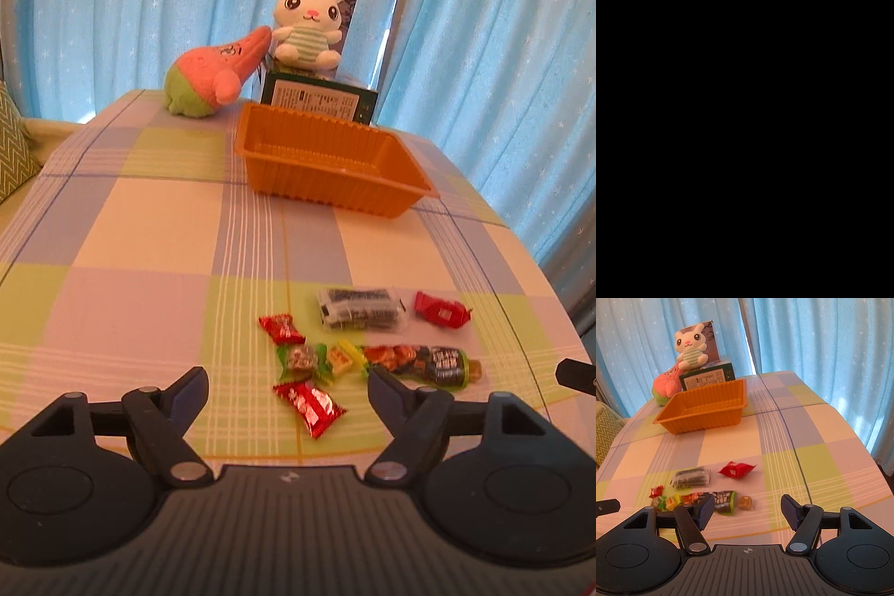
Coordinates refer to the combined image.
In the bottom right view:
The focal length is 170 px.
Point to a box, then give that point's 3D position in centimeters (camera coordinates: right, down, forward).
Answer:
(707, 379), at (-13.9, -24.9, 58.9)

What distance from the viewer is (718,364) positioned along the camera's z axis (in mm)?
564

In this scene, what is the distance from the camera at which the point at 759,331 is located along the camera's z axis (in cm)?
71.4

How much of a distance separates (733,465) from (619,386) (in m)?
1.413

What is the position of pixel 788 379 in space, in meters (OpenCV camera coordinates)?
(0.186, -0.296, 0.688)

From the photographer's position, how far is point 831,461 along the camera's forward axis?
1.039 feet

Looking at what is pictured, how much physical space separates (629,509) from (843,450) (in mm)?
496

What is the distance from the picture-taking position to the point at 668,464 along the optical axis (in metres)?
0.394

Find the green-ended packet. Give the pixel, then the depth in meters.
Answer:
(723, 501), 0.271 meters

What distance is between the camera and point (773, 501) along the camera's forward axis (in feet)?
0.906

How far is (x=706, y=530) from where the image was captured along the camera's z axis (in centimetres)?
25.3

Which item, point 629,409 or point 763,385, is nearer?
point 763,385

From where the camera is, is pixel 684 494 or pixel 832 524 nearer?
pixel 832 524

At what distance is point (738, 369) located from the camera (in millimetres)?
825

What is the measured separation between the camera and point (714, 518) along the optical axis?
0.270m

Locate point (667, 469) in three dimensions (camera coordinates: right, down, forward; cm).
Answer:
(-18.8, 5.2, 38.3)

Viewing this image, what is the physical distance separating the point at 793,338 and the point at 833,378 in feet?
0.967

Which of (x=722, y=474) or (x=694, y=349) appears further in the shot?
(x=694, y=349)

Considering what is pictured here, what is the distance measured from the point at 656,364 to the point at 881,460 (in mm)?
1752
